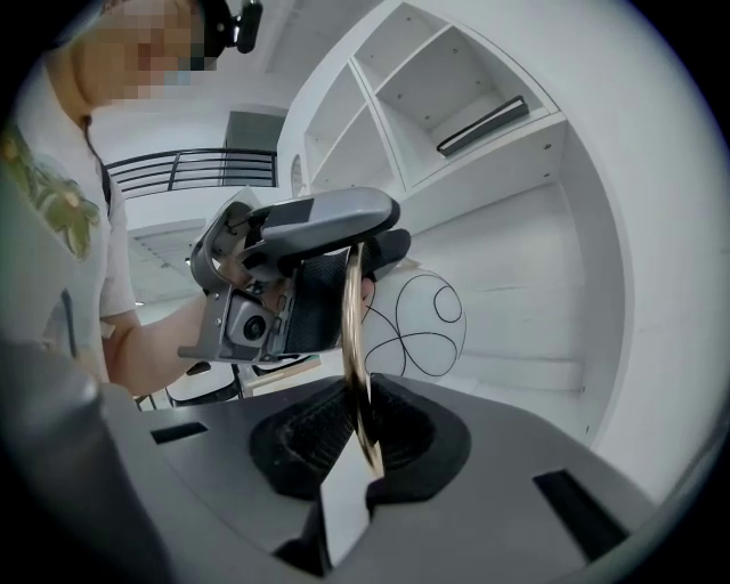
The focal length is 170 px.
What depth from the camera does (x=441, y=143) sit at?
211mm

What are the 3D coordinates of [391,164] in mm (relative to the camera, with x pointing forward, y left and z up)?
(318, -58, 264)

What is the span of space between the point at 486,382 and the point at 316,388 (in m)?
0.573

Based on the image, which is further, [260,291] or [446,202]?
[446,202]

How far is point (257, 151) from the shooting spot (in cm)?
207.1

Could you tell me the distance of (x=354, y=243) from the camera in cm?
10.6

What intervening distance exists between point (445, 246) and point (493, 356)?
0.360 m

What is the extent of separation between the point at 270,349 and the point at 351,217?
0.408 feet

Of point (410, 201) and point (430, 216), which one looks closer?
point (410, 201)

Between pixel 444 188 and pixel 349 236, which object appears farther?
pixel 444 188

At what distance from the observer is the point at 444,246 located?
1.653ft

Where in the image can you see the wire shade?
(416, 319)

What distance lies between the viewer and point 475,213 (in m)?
0.411

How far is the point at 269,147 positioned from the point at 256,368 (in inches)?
126.63

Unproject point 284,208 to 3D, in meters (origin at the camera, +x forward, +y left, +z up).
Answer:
(0.102, 0.053, 0.053)

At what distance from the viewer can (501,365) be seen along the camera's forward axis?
393 millimetres

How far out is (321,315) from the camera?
0.144 meters

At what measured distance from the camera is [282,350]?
0.133 metres
